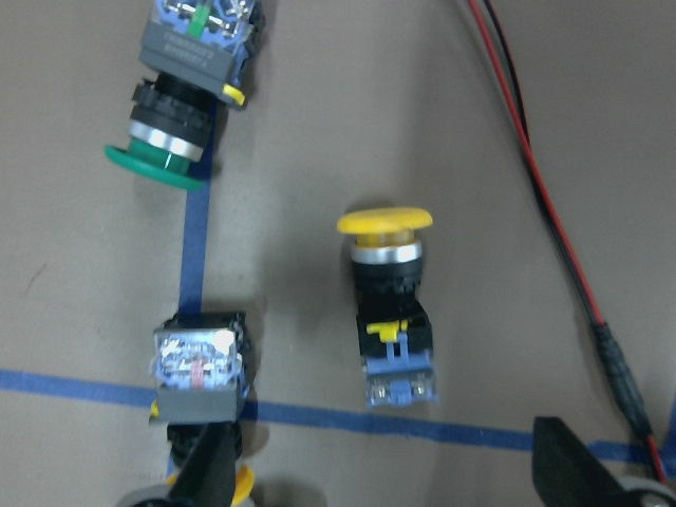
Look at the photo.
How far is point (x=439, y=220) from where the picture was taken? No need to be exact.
roughly 22 cm
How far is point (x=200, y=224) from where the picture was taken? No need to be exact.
roughly 22 cm
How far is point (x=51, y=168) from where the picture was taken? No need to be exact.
roughly 21 cm
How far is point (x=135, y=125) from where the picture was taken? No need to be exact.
roughly 18 cm
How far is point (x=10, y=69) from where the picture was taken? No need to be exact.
roughly 20 cm
